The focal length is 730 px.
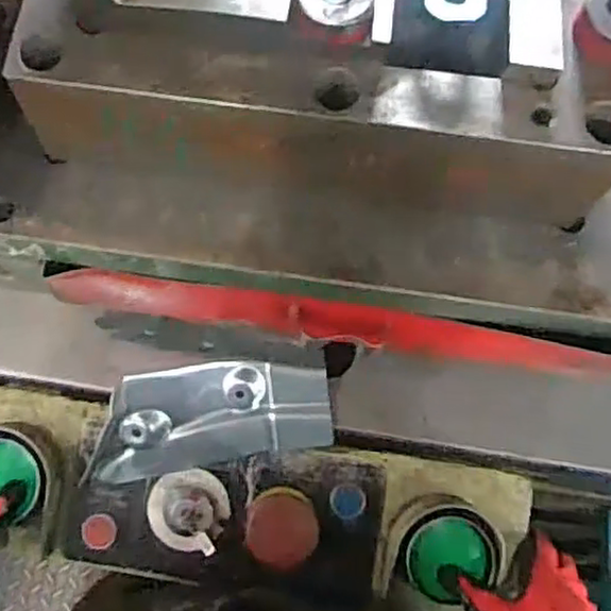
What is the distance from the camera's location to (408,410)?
62.1 cm

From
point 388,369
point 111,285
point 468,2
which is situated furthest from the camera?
point 388,369

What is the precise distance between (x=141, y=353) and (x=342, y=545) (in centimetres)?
23.0

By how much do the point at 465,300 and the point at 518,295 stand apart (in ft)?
0.114

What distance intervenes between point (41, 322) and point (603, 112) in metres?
0.472

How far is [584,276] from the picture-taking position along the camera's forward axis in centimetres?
52.2

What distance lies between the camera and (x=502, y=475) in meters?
0.634

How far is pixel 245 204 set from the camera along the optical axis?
50.9 centimetres

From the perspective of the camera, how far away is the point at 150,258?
52.0 centimetres

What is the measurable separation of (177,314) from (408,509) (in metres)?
0.253

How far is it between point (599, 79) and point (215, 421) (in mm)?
379

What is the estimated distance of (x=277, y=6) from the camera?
0.410m

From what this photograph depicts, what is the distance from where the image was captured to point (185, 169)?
0.508 metres

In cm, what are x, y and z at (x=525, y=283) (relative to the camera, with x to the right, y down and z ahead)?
(15.2, -1.6, 51.9)

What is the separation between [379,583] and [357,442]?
0.374 feet

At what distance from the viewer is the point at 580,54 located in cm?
44.8

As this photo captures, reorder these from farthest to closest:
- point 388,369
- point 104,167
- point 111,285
point 388,369
point 111,285
point 104,167

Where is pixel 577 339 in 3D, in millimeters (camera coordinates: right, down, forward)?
(195, 24, 543)

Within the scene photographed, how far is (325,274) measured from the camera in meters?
0.520

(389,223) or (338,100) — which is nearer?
(338,100)

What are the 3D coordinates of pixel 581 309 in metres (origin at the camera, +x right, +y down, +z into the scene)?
(0.186, 0.003, 0.510)

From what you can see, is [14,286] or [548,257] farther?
[14,286]

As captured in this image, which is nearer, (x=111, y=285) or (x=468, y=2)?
(x=468, y=2)
